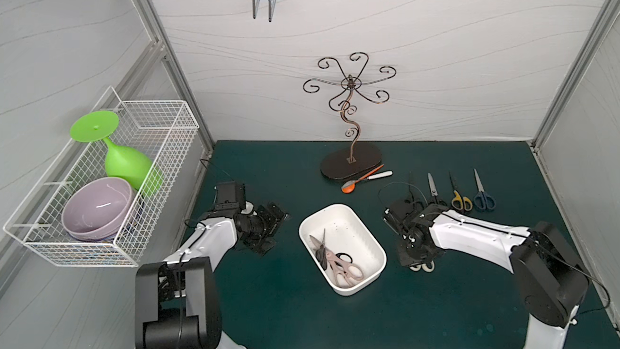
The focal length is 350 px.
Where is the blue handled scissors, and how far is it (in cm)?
(482, 200), 107.4 cm
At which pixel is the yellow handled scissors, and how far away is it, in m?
(459, 203), 1.076 m
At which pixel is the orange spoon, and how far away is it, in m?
(348, 187), 1.112 m
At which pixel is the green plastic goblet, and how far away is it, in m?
(134, 165), 0.642 m
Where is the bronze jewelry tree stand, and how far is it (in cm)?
(356, 161), 116.5 cm
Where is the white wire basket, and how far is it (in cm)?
(101, 197), 62.4 cm
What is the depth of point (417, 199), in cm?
108.1
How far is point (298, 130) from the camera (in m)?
1.23
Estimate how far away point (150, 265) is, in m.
0.48
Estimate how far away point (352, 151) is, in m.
1.14
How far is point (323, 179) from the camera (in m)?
1.16
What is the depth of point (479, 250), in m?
0.58
